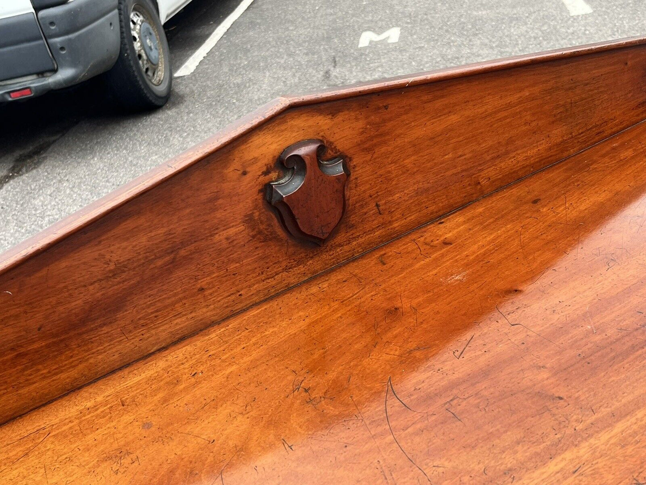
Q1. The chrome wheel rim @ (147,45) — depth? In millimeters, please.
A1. Around 4932 mm.

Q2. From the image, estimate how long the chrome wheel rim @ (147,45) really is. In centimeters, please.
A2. Around 42.2 cm.

